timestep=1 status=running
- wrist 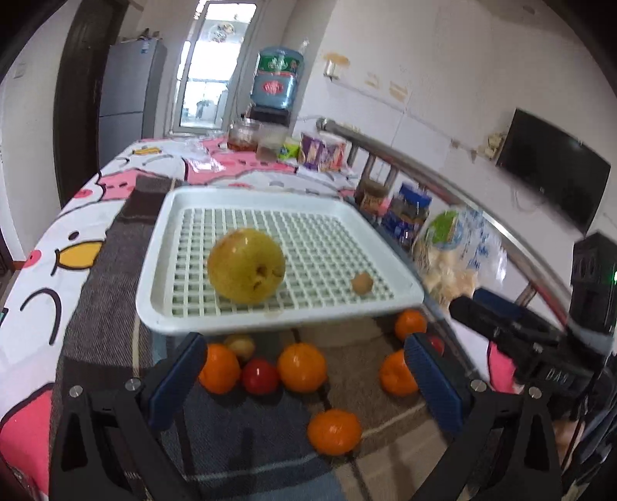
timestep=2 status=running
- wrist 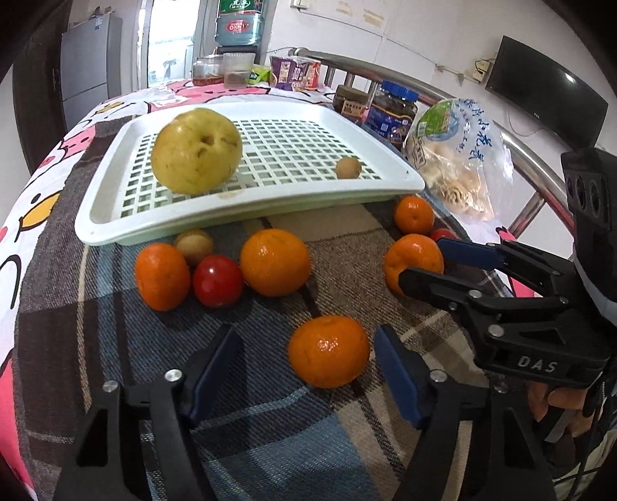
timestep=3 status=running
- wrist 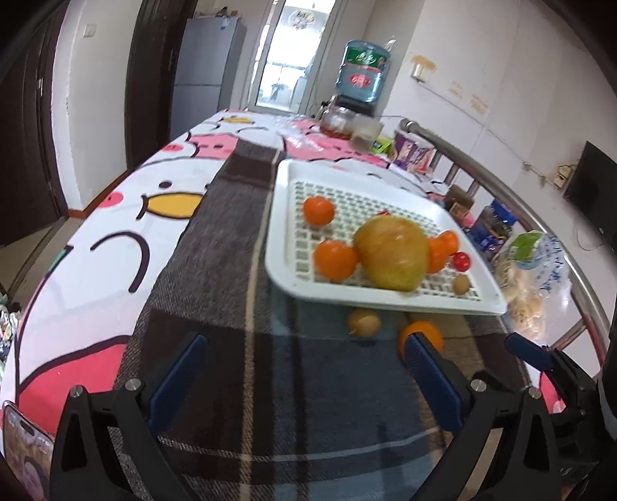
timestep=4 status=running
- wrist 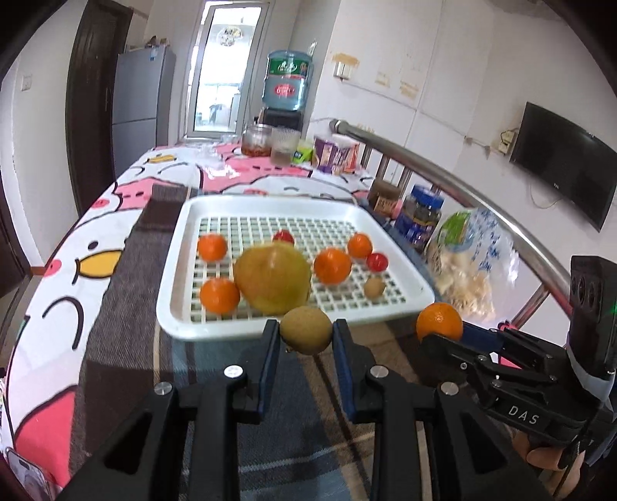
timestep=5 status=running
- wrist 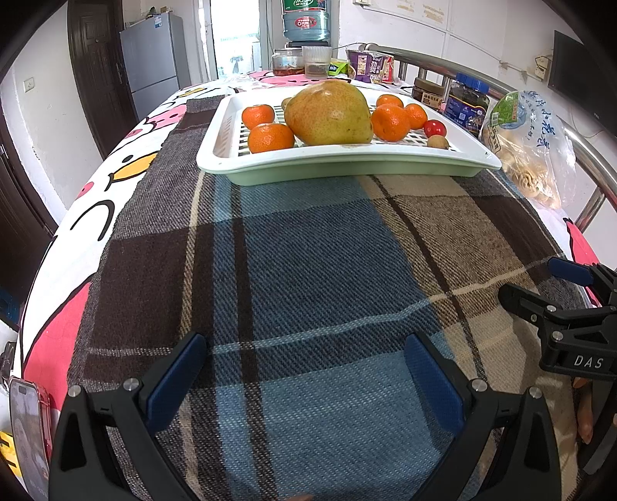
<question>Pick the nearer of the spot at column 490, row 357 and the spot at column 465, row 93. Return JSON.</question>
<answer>{"value": "spot at column 490, row 357"}</answer>
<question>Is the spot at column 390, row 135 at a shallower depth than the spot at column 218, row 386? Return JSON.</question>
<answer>{"value": false}</answer>
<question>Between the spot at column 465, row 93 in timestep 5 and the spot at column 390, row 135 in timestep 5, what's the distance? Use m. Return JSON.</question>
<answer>{"value_m": 0.223}</answer>
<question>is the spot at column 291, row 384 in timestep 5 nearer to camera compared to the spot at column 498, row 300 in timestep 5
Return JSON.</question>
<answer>{"value": true}</answer>
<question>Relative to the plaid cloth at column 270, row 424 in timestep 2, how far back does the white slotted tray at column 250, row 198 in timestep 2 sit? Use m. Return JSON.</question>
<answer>{"value_m": 0.043}</answer>
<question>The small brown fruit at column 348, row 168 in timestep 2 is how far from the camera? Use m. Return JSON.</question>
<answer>{"value_m": 0.208}</answer>
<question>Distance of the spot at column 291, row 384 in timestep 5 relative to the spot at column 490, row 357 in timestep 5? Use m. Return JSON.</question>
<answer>{"value_m": 0.114}</answer>
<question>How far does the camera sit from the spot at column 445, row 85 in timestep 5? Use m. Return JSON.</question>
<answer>{"value_m": 0.472}</answer>
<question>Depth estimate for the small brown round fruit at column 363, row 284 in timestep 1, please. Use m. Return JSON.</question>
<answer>{"value_m": 0.269}</answer>
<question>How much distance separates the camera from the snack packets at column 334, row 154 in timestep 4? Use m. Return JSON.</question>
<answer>{"value_m": 0.646}</answer>
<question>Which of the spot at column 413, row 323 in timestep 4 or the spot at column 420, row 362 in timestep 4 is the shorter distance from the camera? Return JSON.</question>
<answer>{"value": "spot at column 420, row 362 in timestep 4"}</answer>
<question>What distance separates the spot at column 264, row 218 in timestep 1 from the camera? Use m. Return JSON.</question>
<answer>{"value_m": 0.357}</answer>
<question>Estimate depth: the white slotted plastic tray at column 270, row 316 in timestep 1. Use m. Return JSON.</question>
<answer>{"value_m": 0.189}</answer>
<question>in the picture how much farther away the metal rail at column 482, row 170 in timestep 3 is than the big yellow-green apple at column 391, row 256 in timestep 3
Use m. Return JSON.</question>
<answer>{"value_m": 0.369}</answer>
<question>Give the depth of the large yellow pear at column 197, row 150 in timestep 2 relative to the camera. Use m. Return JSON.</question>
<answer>{"value_m": 0.126}</answer>
